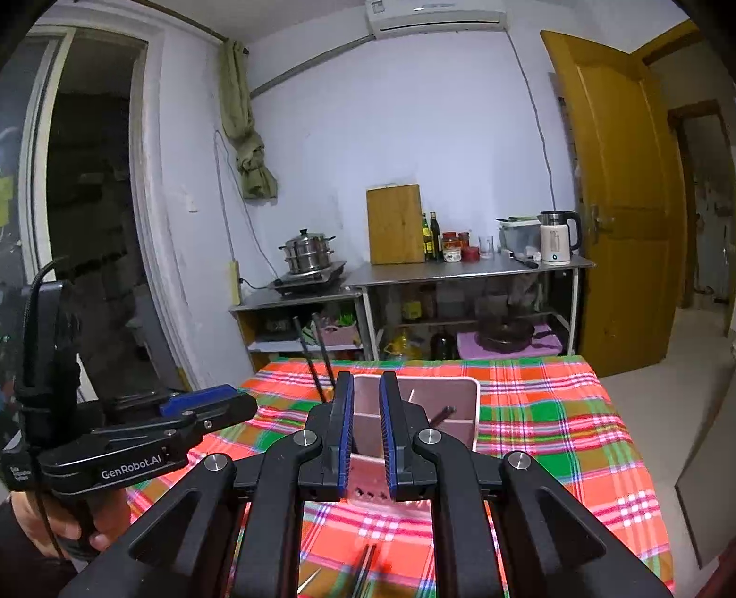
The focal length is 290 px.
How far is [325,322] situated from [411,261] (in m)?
0.588

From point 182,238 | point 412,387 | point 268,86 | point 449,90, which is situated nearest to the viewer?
point 412,387

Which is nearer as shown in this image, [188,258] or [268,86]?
[188,258]

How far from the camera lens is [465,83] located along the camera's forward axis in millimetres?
1284

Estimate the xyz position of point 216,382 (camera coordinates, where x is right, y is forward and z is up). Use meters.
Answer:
(-0.800, 1.342, -0.437)

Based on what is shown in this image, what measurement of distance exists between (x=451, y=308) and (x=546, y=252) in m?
0.627

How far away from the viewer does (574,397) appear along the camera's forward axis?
375mm

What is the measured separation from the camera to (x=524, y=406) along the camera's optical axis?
0.394 m

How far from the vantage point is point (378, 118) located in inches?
57.77

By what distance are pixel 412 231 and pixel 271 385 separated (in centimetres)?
120.7

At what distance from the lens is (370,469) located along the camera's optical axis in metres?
0.248

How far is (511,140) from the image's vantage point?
1338 mm

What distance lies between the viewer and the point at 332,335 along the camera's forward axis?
1.398 metres

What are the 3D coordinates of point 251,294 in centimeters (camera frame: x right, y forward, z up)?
(-68.0, 160.5, 3.1)

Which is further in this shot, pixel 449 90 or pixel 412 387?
pixel 449 90

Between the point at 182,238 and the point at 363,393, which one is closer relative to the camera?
the point at 363,393

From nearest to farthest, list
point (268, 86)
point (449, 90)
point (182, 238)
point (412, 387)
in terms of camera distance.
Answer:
1. point (412, 387)
2. point (182, 238)
3. point (449, 90)
4. point (268, 86)

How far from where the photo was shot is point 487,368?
53.4 cm

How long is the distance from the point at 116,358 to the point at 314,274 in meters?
2.631

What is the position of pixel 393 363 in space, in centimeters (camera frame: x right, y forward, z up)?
(5.7, 62.5, -14.0)

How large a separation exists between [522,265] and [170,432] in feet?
4.507

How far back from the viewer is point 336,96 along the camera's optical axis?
1.464 meters

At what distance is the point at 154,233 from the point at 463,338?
163.9 cm
